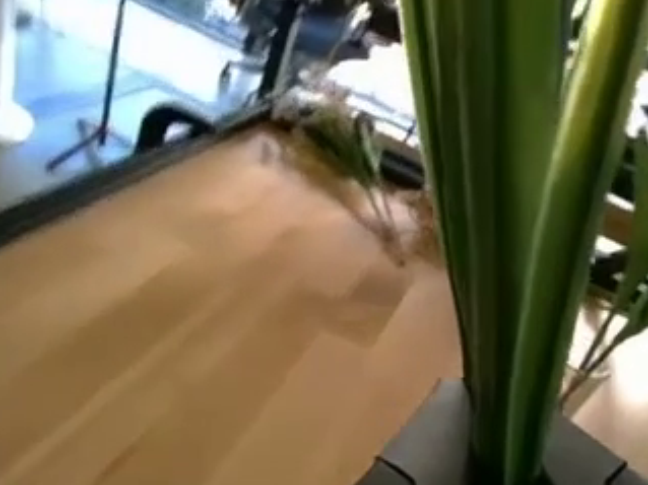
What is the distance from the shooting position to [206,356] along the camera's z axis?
522 millimetres

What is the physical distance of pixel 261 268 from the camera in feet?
2.12

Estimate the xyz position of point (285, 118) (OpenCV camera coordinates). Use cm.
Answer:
(-5.0, -17.3, 95.9)

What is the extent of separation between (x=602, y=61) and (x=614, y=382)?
68.7 centimetres

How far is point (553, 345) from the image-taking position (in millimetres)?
77

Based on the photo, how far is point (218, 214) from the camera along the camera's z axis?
27.89 inches

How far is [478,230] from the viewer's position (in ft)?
0.26

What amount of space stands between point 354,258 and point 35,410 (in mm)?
371

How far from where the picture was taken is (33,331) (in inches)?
19.35

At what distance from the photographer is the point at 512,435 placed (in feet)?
0.26

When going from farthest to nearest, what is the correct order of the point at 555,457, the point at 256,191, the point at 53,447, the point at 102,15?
the point at 102,15 → the point at 256,191 → the point at 53,447 → the point at 555,457

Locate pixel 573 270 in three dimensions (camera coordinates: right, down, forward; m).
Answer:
(0.030, 0.003, 0.076)

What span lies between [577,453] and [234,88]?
359.4 cm

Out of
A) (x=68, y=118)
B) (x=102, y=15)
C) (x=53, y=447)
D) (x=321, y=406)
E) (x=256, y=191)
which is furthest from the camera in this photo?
(x=102, y=15)

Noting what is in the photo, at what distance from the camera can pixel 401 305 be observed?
0.67 meters

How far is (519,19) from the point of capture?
0.08m

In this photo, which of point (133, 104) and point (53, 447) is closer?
point (53, 447)

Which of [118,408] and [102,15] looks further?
[102,15]

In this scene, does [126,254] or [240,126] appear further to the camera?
[240,126]

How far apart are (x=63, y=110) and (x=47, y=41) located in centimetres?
67.4

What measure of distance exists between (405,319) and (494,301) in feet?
1.90

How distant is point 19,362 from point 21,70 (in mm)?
2810

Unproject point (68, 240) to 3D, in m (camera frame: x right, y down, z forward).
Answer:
(-0.214, 0.000, 0.589)
